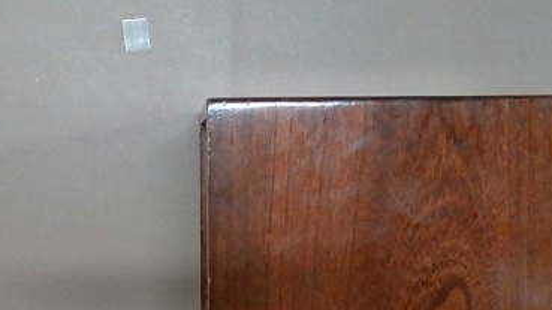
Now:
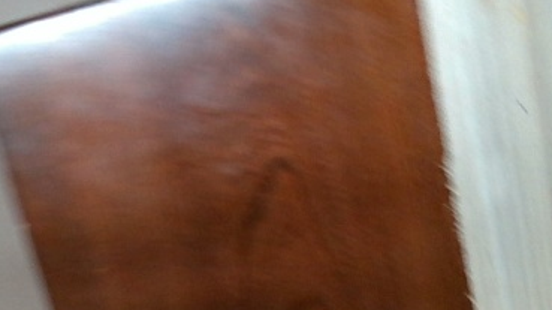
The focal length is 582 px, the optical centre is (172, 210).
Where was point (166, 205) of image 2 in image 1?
[344, 294]
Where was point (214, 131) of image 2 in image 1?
[406, 238]
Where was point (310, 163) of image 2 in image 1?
[482, 289]
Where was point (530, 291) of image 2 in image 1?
out of view
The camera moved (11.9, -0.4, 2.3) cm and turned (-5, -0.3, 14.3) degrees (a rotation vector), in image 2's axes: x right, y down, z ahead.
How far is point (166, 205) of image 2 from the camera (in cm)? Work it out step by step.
Same point in image 1: (344, 294)
Lens distortion: small
With the camera's turn undone = (344, 294) rotated by (5, 0.3, -14.3) degrees = (355, 198)
Disparity in x = 355 − 166 = 189 px
Pixels from centre = 355 − 172 = 183 px
Depth = (focal length × move right − pixels from centre × move ahead) ÷ disparity = (582 × 11.9 − 183 × 2.3) ÷ 189 = (6925.8 − 420.9) ÷ 189 = 6504.9 ÷ 189 = 34.4 cm
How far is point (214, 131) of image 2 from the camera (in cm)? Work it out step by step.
Same point in image 1: (406, 238)
Lens distortion: small
With the camera's turn undone = (406, 238) rotated by (5, 0.3, -14.3) degrees = (404, 128)
Disparity in x = 404 − 214 = 190 px
Pixels from centre = 404 − 172 = 232 px
Depth = (focal length × move right − pixels from centre × move ahead) ÷ disparity = (582 × 11.9 − 232 × 2.3) ÷ 190 = (6925.8 − 533.6) ÷ 190 = 6392.2 ÷ 190 = 33.6 cm
